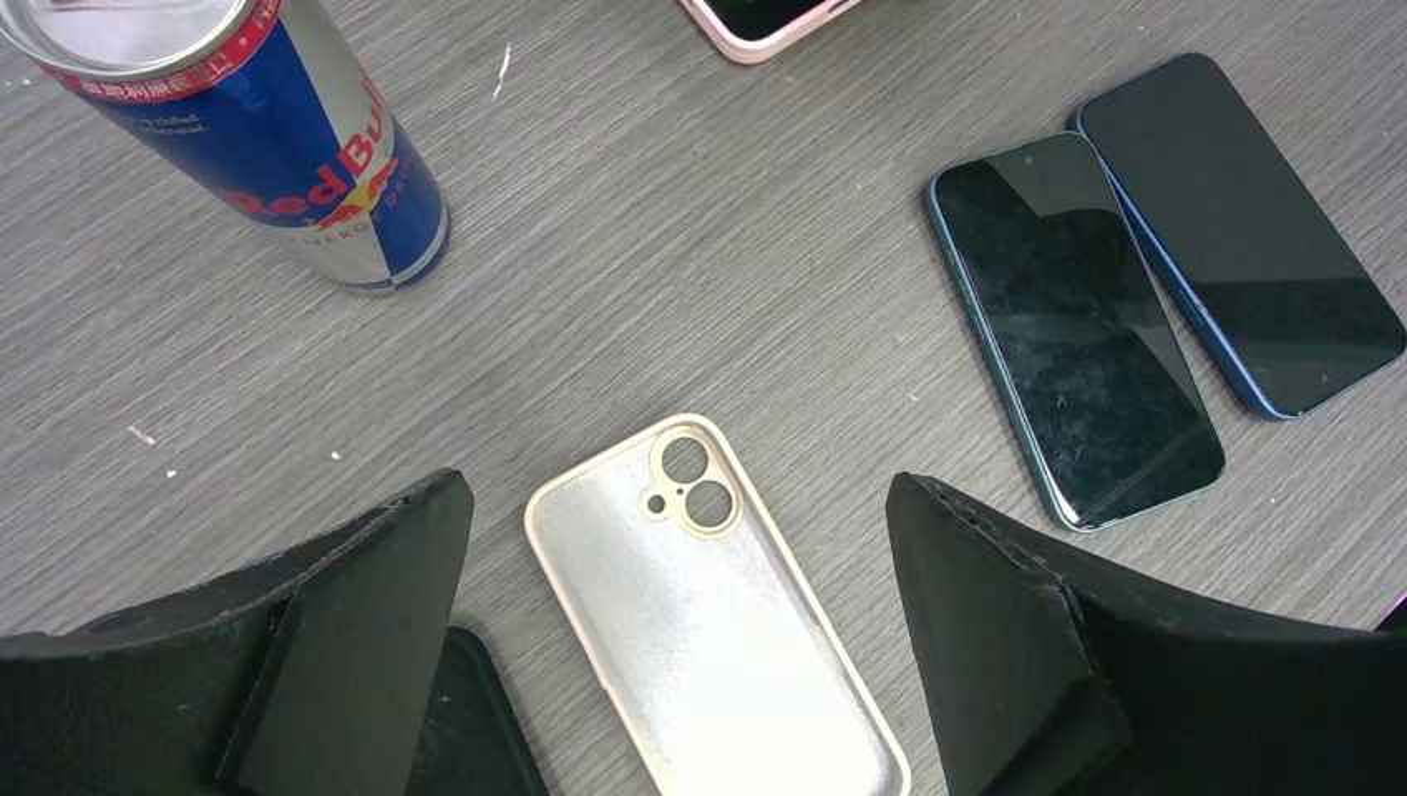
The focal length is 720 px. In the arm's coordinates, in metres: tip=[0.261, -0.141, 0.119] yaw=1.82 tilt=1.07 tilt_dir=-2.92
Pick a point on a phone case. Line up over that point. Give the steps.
Phone case: at (720, 662)
Going straight down, the gripper lands at: (679, 512)
Gap right in the image ≈ 0.015 m
Gap up in the image ≈ -0.051 m
Image right, in the arm's axes = (cos(yaw), sin(yaw)) = (cos(1.82), sin(1.82)) = (-0.247, 0.969)
Image up, in the arm's axes = (-sin(yaw), cos(yaw)) = (-0.969, -0.247)
Move = gap right × image right + gap up × image up = 0.015 × (-0.247, 0.969) + (-0.051) × (-0.969, -0.247) = (0.046, 0.027) m
New position = tip + move = (0.261, -0.141) + (0.046, 0.027) = (0.307, -0.114) m
Distance to move = √(0.046² + 0.027²) = 0.053 m
Lined up before the move (within 0.02 m)? 0.053 ≥ 0.02, so no
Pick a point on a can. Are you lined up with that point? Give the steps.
Can: at (231, 82)
Going straight down, the gripper lands at: (679, 512)
Gap right in the image ≈ -0.094 m
Gap up in the image ≈ 0.081 m
Image right, in the arm's axes = (cos(yaw), sin(yaw)) = (cos(1.82), sin(1.82)) = (-0.247, 0.969)
Image up, in the arm's axes = (-sin(yaw), cos(yaw)) = (-0.969, -0.247)
Move = gap right × image right + gap up × image up = -0.094 × (-0.247, 0.969) + 0.081 × (-0.969, -0.247) = (-0.055, -0.111) m
New position = tip + move = (0.261, -0.141) + (-0.055, -0.111) = (0.206, -0.252) m
Distance to move = √((-0.055)² + (-0.111)²) = 0.124 m
Lined up (within 0.02 m)? 0.124 ≥ 0.02, so no
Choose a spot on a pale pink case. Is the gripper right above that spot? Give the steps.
Pale pink case: at (745, 50)
Going straight down, the gripper lands at: (679, 512)
Gap right in the image ≈ 0.025 m
Gap up in the image ≈ 0.179 m
Image right, in the arm's axes = (cos(yaw), sin(yaw)) = (cos(1.82), sin(1.82)) = (-0.247, 0.969)
Image up, in the arm's axes = (-sin(yaw), cos(yaw)) = (-0.969, -0.247)
Move = gap right × image right + gap up × image up = 0.025 × (-0.247, 0.969) + 0.179 × (-0.969, -0.247) = (-0.180, -0.020) m
New position = tip + move = (0.261, -0.141) + (-0.180, -0.020) = (0.081, -0.161) m
Distance to move = √((-0.180)² + (-0.020)²) = 0.181 m
Lined up (within 0.02 m)? 0.181 ≥ 0.02, so no
